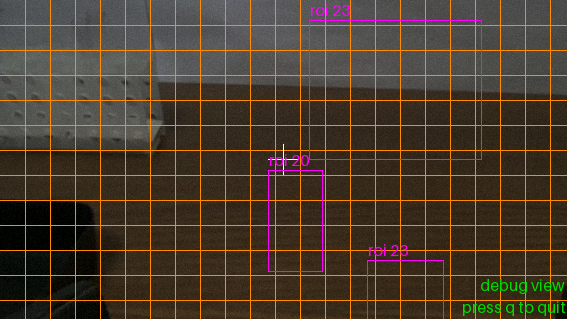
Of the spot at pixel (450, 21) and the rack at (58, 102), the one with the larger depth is the spot at pixel (450, 21).
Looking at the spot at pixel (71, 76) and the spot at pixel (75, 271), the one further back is the spot at pixel (71, 76).
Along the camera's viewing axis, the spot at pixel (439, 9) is 56.4 cm out.
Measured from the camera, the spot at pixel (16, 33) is 62.8 cm away.
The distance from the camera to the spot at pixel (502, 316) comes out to 29.3 cm.
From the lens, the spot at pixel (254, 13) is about 58.9 cm away.
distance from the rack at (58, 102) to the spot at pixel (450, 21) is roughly 45.4 cm
